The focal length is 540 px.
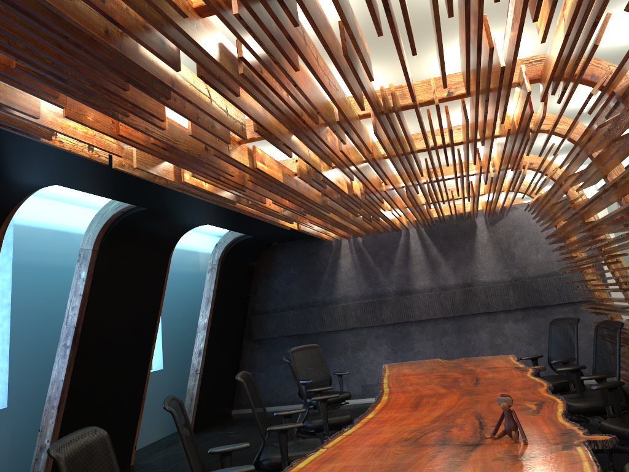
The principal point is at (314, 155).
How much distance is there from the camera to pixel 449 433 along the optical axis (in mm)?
3417

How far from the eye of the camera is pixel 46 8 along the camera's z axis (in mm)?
2170

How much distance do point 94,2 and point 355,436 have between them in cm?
316

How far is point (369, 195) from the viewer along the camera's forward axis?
6.46m

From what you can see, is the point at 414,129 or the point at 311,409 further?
the point at 311,409

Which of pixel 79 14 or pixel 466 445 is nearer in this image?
pixel 79 14

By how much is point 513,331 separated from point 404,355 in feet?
6.33

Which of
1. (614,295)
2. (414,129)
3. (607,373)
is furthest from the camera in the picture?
(614,295)

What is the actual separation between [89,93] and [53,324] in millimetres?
5251

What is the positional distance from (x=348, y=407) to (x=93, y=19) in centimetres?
884

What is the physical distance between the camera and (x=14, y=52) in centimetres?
244

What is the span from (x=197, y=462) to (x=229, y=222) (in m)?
4.32

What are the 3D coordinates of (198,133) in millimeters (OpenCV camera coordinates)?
(-821, -156, 3798)

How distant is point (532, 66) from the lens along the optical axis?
13.0 ft

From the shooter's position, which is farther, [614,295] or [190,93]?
[614,295]

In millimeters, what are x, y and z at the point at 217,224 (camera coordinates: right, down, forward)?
(-1387, 987, 7725)

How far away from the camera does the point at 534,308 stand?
30.4ft

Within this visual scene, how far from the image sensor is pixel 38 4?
2125 millimetres

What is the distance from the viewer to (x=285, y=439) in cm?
434

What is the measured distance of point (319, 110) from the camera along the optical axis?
11.7ft

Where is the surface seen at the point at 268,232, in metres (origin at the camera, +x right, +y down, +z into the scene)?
(-0.77, 1.28, 9.00)

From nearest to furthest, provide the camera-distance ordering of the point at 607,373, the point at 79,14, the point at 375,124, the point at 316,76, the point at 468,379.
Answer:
1. the point at 79,14
2. the point at 316,76
3. the point at 375,124
4. the point at 607,373
5. the point at 468,379

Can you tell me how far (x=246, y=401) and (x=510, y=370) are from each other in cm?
611
